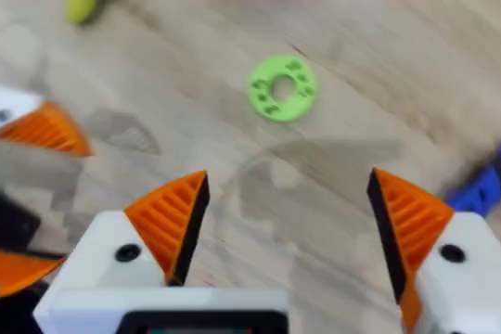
To fit around the green disc at <280, 66>, the fingers should spread 8.9 cm.
The camera sees the green disc at <280, 66> at a depth of 44.1 cm.
